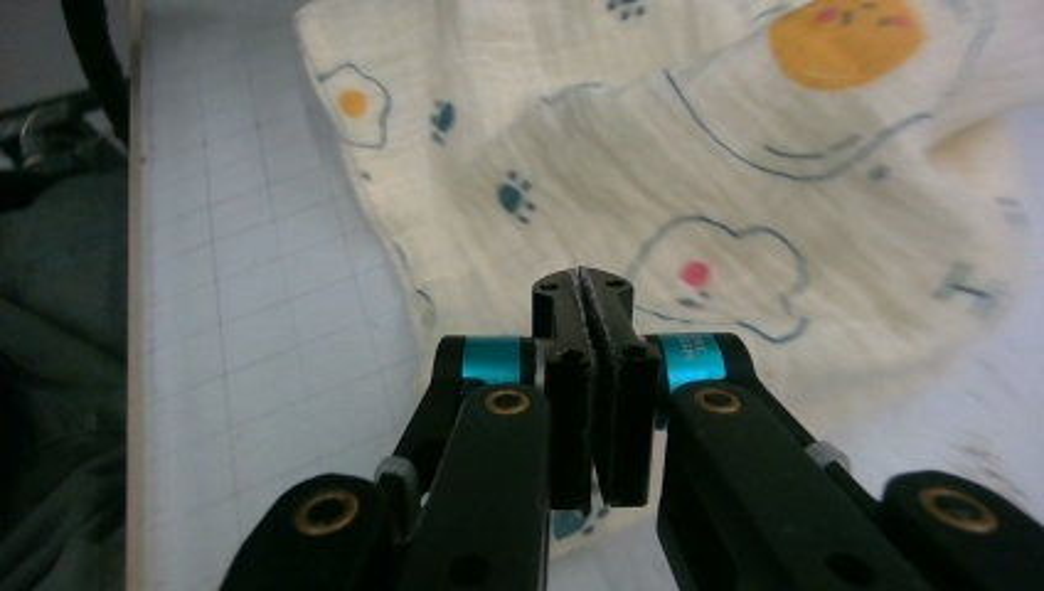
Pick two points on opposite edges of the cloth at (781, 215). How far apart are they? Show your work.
Physical size: about 22.4 cm
Endpoints: (370, 215), (1020, 215)
Apparent size = 1020 - 370 = 650 px
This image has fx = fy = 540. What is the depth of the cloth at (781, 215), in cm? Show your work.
Depth = focal length * physical size / apparent size = 540 * 22.4 / 650 = 18.6 cm
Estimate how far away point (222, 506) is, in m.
0.149
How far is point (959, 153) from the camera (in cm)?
19.3
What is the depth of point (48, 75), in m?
1.214
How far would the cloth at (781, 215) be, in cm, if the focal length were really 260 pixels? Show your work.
Depth = focal length * physical size / apparent size = 260 * 22.4 / 650 = 9.0 cm
